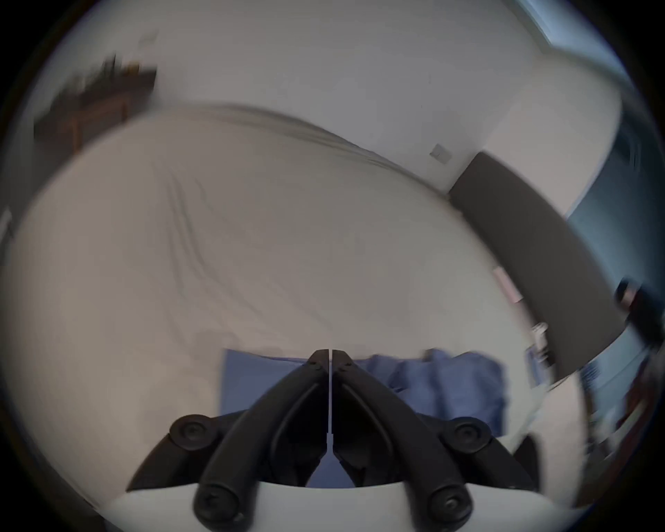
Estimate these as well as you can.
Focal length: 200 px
<question>Which of the point at <493, 344> and the point at <265, 152> is the camera farther from?</question>
<answer>The point at <265, 152>.</answer>
<question>Compute the depth of the point at <382, 189> in camera coordinates. (in centimeters)</question>
<answer>Around 67.5 cm.</answer>
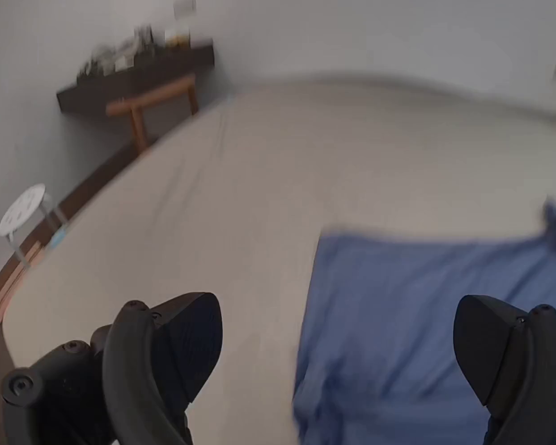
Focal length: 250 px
<question>Which of the point at <138, 263> and the point at <372, 324> is the camera farther from?</question>
<answer>The point at <138, 263>.</answer>
<question>Compute the depth of the point at <410, 168> in camera coordinates. (in centimeters)</question>
<answer>Around 51.3 cm.</answer>
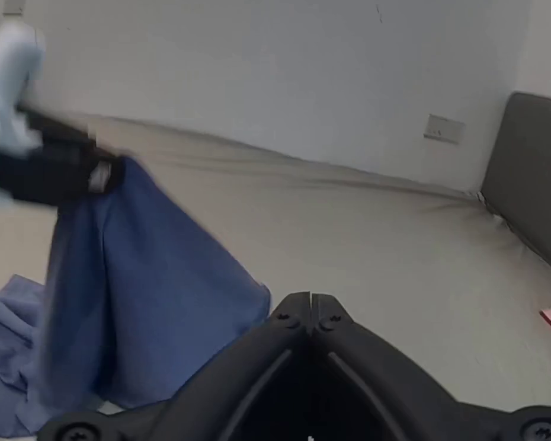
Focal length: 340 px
<question>Which of the point at <500, 121> and the point at <385, 299> is the camera farther from?</question>
<answer>The point at <500, 121>.</answer>
<question>Compute the depth of the point at <131, 77> in camera coordinates. (in centimeters)</question>
<answer>Around 128.6 cm.</answer>
